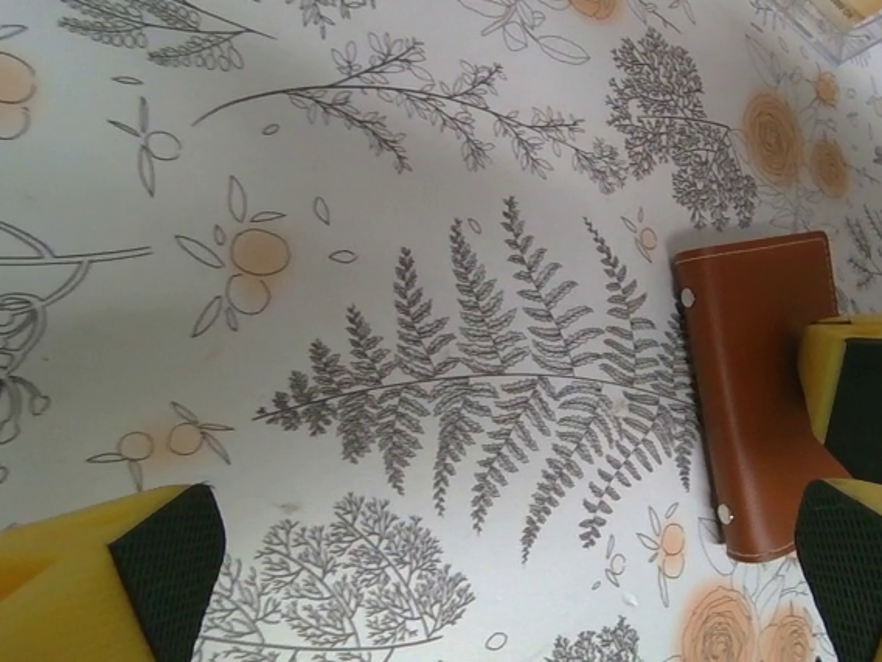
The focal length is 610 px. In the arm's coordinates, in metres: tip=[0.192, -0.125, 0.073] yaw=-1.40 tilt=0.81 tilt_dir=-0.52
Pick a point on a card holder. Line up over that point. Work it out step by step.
Card holder: pixel (756, 384)
Spot straight below the gripper: (364, 464)
Gap right in the image ≈ 0.129 m
Gap up in the image ≈ 0.016 m
Image right, in the arm's axes = (cos(yaw), sin(yaw)) = (cos(-1.40), sin(-1.40)) = (0.170, -0.985)
Image up, in the arm's axes = (-sin(yaw), cos(yaw)) = (0.985, 0.170)
Move = gap right × image right + gap up × image up = 0.129 × (0.170, -0.985) + 0.016 × (0.985, 0.170) = (0.038, -0.124) m
Target = tip + move = (0.192, -0.125) + (0.038, -0.124) = (0.230, -0.249) m
Distance to move = √(0.038² + (-0.124)²) = 0.130 m
Lined up before moving (within 0.02 m)? 0.130 ≥ 0.02, so no
